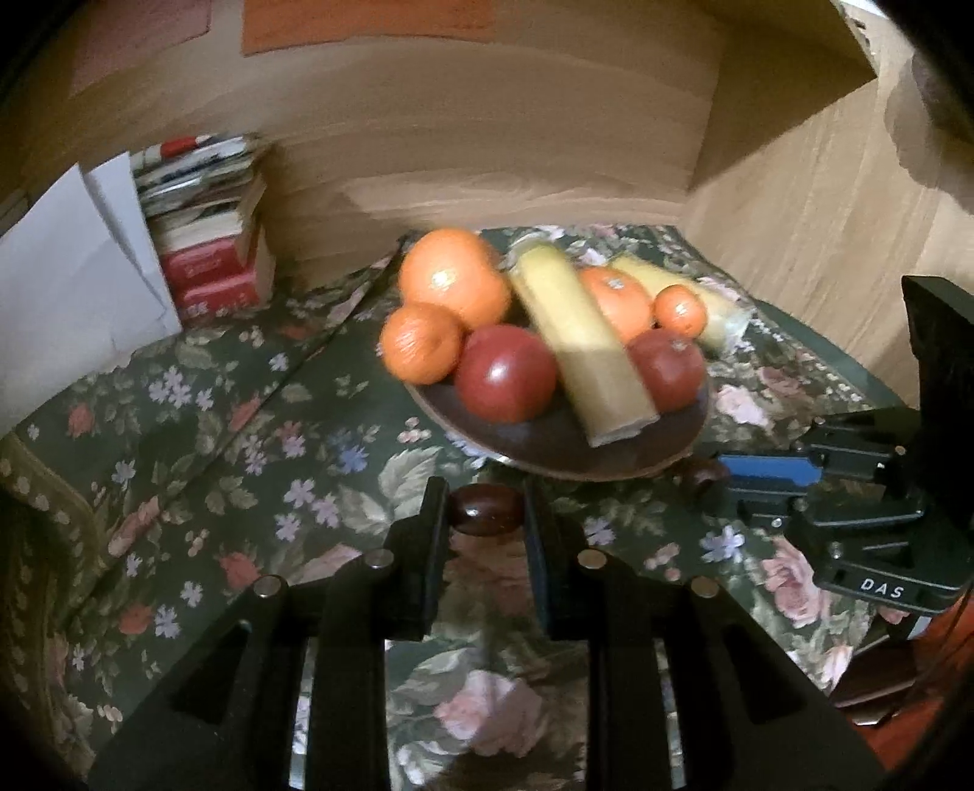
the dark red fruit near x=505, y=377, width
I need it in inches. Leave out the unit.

1.8

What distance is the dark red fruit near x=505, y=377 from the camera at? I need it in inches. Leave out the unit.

6.3

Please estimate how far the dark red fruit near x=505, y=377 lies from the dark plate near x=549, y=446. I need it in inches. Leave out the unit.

1.6

